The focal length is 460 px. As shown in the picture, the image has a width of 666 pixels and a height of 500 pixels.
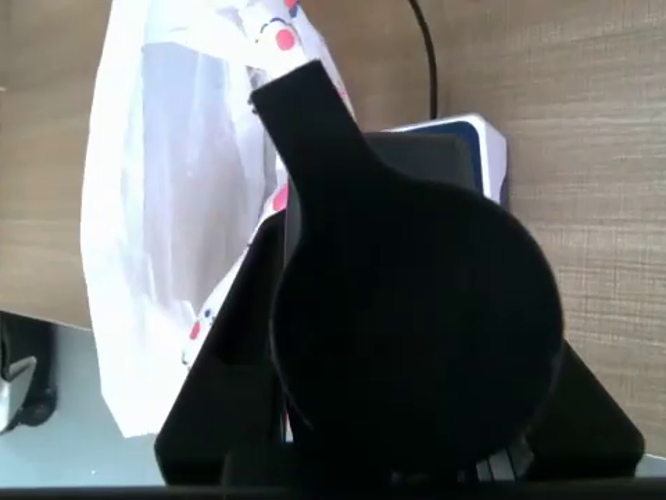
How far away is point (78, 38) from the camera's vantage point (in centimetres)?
59.1

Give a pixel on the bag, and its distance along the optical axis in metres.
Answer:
(171, 209), 0.396 metres

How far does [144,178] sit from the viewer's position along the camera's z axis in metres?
0.377

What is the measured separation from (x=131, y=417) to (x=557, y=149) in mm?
360

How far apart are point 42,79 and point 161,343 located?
0.471 m

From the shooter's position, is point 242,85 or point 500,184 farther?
point 242,85

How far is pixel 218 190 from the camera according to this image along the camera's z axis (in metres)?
0.412

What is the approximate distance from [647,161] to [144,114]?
1.181 feet

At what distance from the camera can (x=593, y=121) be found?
28.1cm

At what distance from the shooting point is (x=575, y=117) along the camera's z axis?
287 millimetres

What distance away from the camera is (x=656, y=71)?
0.871 feet

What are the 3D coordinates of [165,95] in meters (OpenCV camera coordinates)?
(-0.141, -0.130, 0.370)

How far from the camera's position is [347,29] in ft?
1.240

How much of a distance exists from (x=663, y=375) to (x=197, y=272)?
35.4 centimetres

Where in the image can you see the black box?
(408,320)

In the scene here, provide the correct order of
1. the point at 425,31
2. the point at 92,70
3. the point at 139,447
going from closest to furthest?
the point at 425,31
the point at 92,70
the point at 139,447

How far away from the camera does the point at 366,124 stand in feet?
1.198

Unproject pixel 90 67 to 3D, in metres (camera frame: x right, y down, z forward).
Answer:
(-0.318, -0.239, 0.572)

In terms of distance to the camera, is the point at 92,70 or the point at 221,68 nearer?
the point at 221,68
